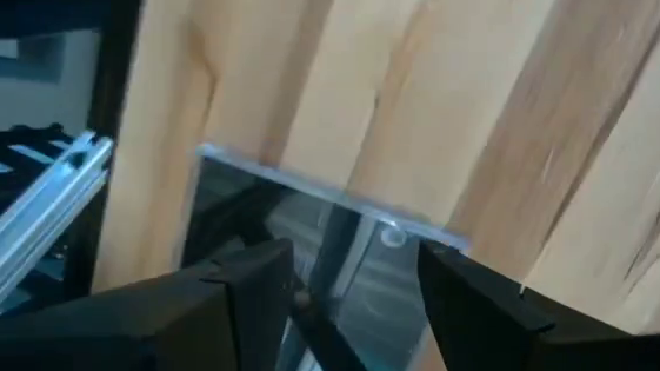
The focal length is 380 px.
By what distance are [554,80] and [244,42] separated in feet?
0.446

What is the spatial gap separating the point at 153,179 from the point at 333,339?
12.6 centimetres

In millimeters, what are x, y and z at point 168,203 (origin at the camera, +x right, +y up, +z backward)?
(-86, -9, -200)

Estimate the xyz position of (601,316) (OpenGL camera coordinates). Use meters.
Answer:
(0.122, -0.059, -0.172)

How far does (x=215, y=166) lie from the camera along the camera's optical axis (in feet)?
0.627

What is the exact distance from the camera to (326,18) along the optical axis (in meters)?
0.169

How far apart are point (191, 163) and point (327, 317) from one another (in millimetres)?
105

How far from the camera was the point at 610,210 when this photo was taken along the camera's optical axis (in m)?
0.163

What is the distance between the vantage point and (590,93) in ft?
0.512

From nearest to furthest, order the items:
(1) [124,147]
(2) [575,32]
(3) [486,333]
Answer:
(3) [486,333]
(2) [575,32]
(1) [124,147]

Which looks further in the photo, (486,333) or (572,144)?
(572,144)

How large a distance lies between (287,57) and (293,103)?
21 mm

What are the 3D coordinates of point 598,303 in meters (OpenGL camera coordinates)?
(0.120, -0.053, -0.171)

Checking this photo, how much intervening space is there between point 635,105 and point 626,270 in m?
0.070

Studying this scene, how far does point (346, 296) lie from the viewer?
0.189 meters

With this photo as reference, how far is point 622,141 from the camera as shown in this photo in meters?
0.157

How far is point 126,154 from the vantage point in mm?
199

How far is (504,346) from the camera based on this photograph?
2.56 inches

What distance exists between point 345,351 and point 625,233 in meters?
0.138

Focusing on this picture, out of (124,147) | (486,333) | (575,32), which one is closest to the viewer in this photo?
(486,333)

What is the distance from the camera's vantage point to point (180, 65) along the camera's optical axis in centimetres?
18.6

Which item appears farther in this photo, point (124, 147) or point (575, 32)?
point (124, 147)

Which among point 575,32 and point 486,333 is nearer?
point 486,333
